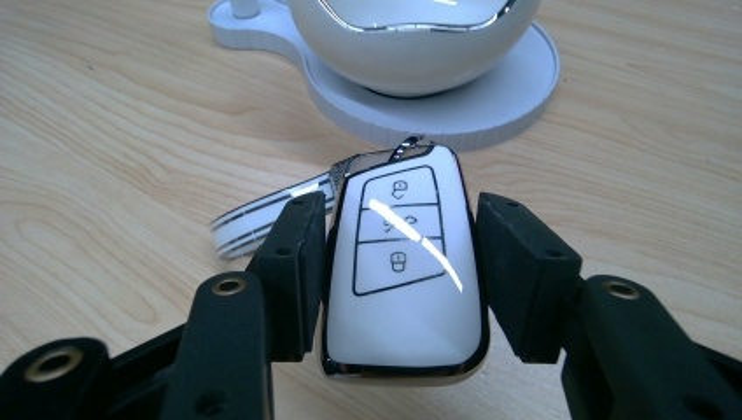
Query: Find the true width of the glossy key fob. Measure in centimetres. Round it.
Result: 4 centimetres.
Query: What's nearer the camera in this picture, the glossy key fob or the round white chrome-rimmed bowl?
Result: The glossy key fob.
